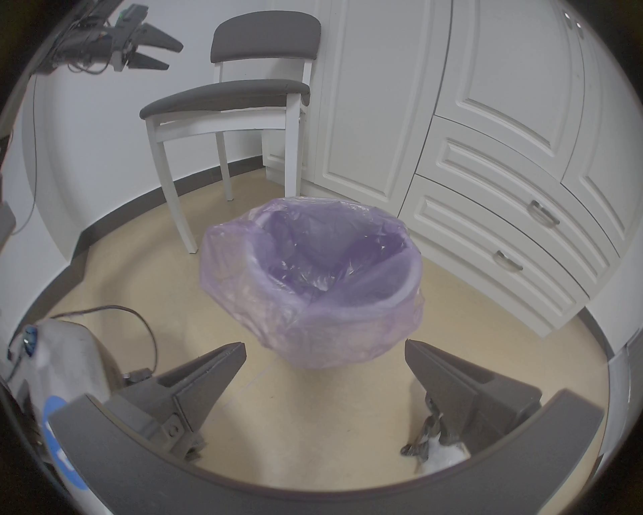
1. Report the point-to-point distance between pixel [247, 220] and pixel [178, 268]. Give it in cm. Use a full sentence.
Between pixel [247, 220] and pixel [178, 268], the distance is 40.5 centimetres.
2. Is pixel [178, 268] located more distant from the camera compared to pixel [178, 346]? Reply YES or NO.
YES
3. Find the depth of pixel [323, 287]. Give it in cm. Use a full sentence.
Pixel [323, 287] lies at roughly 33.8 centimetres from the camera.
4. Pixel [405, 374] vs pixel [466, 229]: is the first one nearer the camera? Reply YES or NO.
YES
